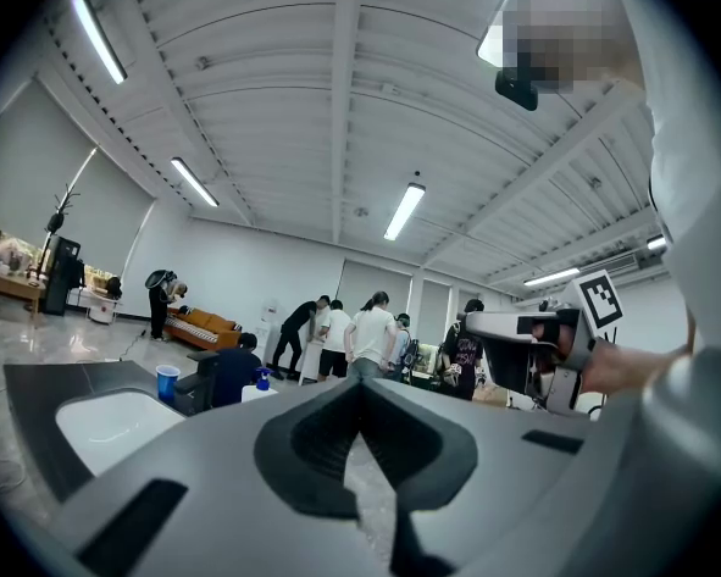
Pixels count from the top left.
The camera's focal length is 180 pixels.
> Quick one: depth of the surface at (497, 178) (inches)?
63.3 inches.
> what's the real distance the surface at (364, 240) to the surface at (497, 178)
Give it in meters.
2.622 meters.
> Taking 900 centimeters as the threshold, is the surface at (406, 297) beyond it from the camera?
No.
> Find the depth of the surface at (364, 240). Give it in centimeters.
378.2 centimeters.
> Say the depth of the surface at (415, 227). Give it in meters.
2.979 meters.
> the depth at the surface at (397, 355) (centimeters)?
250.2 centimeters.
